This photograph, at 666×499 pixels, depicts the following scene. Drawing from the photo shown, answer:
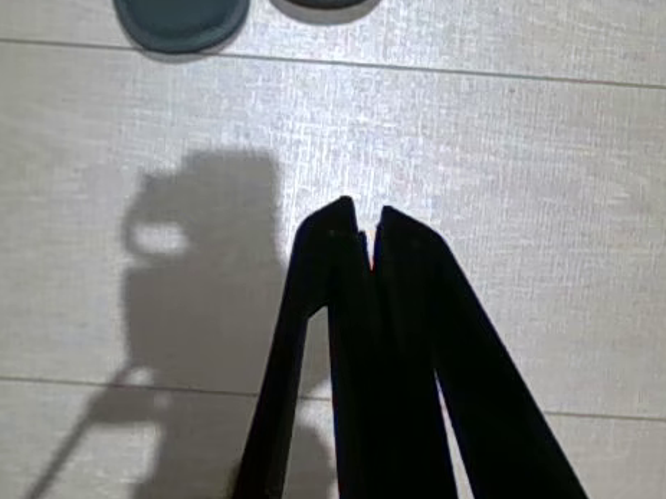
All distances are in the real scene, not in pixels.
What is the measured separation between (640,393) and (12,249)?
37.9cm

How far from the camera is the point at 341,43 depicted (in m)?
0.537

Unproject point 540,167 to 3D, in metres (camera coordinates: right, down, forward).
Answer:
(0.120, -0.048, 0.546)

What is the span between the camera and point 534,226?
547 mm

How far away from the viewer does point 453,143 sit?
0.543 m

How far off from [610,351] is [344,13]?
25.2 cm

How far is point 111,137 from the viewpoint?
53.3 cm

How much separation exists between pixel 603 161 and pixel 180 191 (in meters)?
0.247

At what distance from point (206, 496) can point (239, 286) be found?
0.415 feet

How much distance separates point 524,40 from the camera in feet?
1.780

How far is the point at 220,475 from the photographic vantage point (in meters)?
0.545

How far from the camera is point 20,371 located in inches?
21.06

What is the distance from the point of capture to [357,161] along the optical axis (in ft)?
1.769

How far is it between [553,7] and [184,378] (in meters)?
0.304

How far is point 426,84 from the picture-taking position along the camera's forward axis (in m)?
0.540

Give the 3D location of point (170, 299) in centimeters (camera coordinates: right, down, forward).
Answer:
(-9.6, 2.9, 53.9)

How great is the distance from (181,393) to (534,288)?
21.6 cm

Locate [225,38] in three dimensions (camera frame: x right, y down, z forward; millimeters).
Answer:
(-62, -120, 527)
